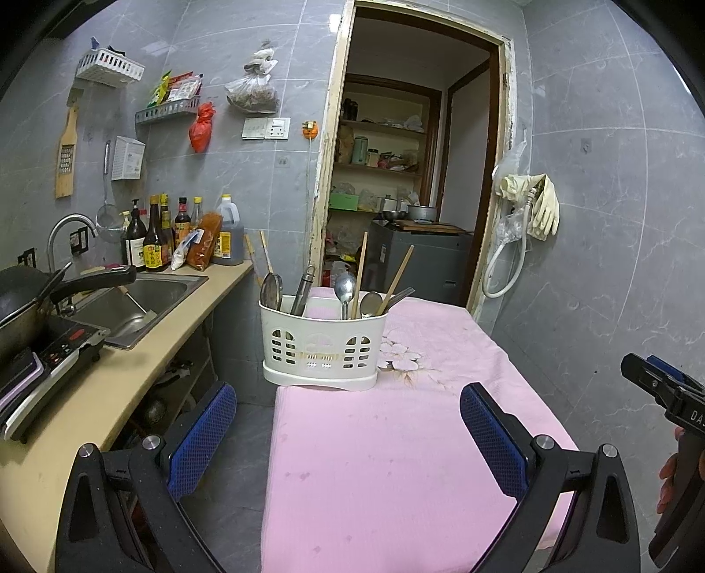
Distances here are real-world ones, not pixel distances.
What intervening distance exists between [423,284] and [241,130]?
46.02 inches

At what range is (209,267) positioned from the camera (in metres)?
0.86

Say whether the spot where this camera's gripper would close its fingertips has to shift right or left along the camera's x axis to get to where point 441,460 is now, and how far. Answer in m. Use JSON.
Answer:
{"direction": "right", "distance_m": 0.121}

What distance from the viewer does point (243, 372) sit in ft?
3.83

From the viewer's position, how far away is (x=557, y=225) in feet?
2.33

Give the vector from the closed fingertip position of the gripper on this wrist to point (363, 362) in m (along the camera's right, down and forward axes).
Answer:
(0.023, 0.050, 0.273)

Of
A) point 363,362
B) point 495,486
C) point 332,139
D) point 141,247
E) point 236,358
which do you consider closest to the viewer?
point 495,486

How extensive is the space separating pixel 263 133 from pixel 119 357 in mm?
839

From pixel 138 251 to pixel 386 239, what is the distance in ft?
3.91

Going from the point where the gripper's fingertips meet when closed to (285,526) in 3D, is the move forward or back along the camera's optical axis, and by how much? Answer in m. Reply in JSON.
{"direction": "forward", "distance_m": 0.070}

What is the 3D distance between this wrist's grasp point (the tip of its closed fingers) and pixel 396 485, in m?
0.22

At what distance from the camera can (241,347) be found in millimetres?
1118

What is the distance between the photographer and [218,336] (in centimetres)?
109.0

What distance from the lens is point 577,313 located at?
63.8cm

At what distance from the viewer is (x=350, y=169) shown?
208.1 centimetres

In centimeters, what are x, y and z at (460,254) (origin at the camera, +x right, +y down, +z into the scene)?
(62.9, -29.7, 141.8)

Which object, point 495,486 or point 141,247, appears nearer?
point 495,486

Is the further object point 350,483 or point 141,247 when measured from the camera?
point 141,247

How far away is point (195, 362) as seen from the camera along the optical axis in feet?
3.01

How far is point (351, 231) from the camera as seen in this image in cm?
218.4

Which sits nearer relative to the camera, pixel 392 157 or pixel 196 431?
pixel 196 431

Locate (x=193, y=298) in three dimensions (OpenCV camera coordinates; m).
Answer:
(-0.404, -0.021, 0.623)

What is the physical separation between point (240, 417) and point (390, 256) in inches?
43.28

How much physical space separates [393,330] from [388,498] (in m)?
0.41

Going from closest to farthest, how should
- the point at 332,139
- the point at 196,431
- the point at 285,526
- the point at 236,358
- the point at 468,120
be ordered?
the point at 196,431 < the point at 285,526 < the point at 332,139 < the point at 236,358 < the point at 468,120

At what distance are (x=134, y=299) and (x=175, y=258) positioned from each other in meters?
0.21

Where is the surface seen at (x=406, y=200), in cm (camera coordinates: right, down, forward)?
(46.9, -85.5, 202.7)
